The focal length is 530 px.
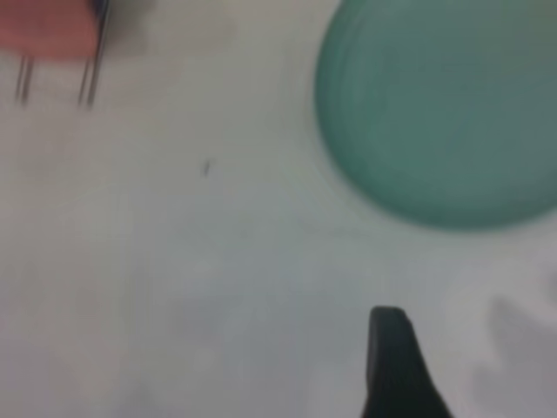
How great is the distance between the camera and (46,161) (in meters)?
0.49

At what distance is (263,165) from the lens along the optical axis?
406 mm

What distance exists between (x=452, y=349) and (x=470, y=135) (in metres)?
0.14

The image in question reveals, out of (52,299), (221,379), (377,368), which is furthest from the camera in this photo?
(52,299)

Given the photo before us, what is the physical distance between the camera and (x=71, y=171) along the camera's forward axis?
47.9cm

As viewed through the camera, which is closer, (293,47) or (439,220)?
(439,220)

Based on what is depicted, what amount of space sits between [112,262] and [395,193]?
9.42 inches

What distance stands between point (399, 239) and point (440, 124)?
0.266 ft

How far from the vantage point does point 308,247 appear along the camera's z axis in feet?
1.24

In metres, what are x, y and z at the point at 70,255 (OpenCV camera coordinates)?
(-0.176, 0.037, 0.462)

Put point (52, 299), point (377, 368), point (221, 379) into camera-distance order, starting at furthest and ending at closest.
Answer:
point (52, 299) > point (221, 379) > point (377, 368)

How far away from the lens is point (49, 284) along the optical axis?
46.5 centimetres

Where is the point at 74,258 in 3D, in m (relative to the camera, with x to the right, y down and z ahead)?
(-0.172, 0.039, 0.459)

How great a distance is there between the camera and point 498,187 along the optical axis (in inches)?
13.07

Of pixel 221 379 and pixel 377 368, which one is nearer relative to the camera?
pixel 377 368

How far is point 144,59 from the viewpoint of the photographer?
0.47 meters

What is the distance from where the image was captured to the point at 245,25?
0.43 m

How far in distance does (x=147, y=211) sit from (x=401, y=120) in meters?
0.22

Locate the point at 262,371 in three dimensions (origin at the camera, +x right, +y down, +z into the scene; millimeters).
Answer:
(-8, 112, 376)

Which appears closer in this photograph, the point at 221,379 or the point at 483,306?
the point at 483,306

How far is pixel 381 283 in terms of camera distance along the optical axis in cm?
35.4

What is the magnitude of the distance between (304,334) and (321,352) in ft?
0.06

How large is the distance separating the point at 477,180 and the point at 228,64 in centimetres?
21.7
